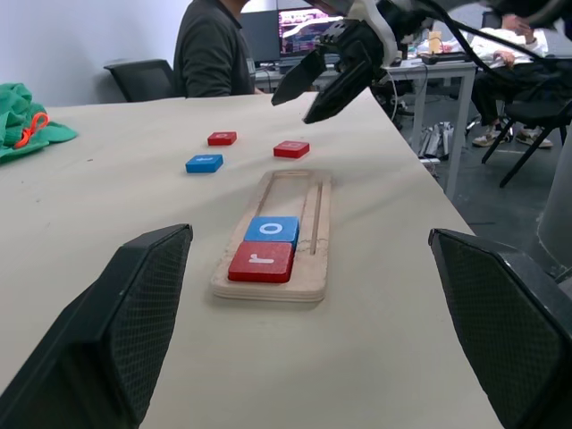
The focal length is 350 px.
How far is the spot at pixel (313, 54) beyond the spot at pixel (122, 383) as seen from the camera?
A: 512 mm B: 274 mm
B
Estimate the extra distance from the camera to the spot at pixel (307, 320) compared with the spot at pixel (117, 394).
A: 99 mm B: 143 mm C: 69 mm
A
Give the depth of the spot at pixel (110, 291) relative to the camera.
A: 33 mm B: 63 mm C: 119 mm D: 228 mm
B
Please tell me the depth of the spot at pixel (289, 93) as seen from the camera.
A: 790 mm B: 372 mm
B
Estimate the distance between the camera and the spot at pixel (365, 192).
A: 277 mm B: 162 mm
A
